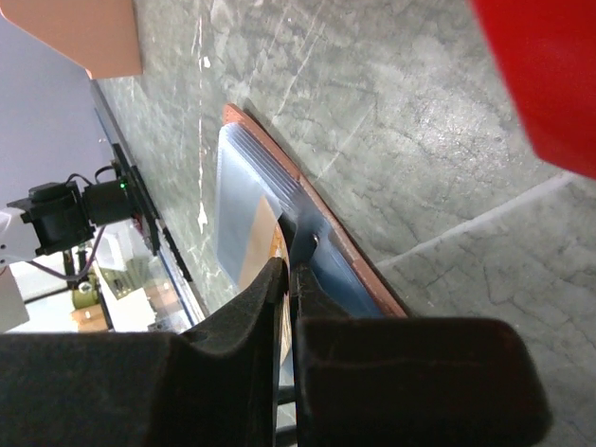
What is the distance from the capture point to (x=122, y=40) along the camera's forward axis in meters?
0.309

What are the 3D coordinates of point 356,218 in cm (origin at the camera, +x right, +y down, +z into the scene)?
(2.0, -0.2, 12.9)

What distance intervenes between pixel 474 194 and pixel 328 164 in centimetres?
5.8

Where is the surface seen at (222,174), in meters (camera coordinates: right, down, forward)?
(-0.042, -0.027, 0.207)

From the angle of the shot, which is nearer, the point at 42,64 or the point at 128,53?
the point at 128,53

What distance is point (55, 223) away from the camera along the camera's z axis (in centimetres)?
48.7

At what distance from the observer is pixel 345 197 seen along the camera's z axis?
0.132 m

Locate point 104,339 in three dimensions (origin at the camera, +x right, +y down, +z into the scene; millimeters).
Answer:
(-18, 11, 34)

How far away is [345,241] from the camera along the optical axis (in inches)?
5.36

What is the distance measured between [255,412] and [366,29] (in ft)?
0.320

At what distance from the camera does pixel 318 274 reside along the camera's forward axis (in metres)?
0.158

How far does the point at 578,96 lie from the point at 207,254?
0.945ft

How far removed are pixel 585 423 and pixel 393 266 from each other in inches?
2.33

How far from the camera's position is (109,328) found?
285.7cm

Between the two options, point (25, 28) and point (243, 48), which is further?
point (25, 28)

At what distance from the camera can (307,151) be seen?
14.4 centimetres

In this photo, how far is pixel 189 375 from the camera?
0.124ft

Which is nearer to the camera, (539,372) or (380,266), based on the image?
(539,372)

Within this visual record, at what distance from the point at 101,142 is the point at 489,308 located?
87.5 cm

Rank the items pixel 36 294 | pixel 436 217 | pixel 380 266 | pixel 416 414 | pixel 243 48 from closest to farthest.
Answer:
pixel 416 414, pixel 436 217, pixel 380 266, pixel 243 48, pixel 36 294

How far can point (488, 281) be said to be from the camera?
9.1 cm

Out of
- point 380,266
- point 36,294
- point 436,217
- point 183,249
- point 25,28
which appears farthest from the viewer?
point 36,294

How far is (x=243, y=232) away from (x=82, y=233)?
0.400 meters
